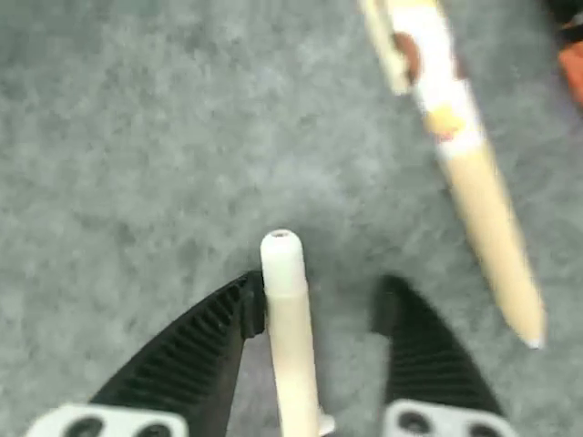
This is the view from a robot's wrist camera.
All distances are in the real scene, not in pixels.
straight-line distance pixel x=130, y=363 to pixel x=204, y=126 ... 5.8 centimeters
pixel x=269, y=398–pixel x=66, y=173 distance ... 9.0 centimeters
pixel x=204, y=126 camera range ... 10.3 centimeters
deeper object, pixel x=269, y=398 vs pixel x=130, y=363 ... pixel x=269, y=398
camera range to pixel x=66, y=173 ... 10.5 centimeters
